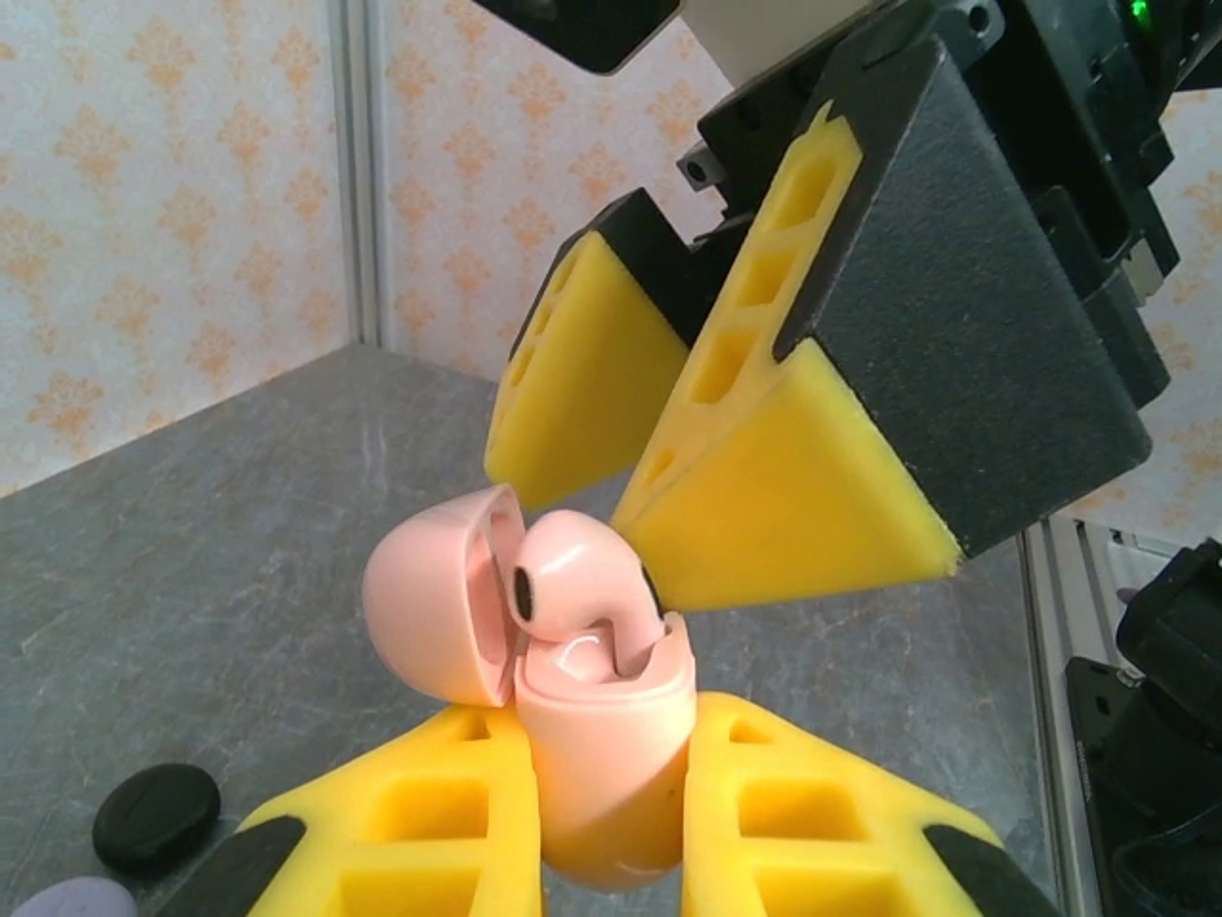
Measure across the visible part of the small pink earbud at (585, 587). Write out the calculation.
Physical span: about 1.8 cm
Endpoints: (519, 558), (664, 621)
Span in the image = sqrt((664 - 519)^2 + (621 - 558)^2) = 158 px
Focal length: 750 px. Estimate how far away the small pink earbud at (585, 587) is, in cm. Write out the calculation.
Depth = focal length * physical span / span in the image = 750 * 1.8 / 158 = 8.5 cm
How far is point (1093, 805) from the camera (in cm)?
40.4
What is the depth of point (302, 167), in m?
0.751
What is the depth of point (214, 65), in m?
0.633
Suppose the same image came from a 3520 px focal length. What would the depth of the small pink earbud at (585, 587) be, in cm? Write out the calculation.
Depth = focal length * physical span / span in the image = 3520 * 1.8 / 158 = 40.1 cm
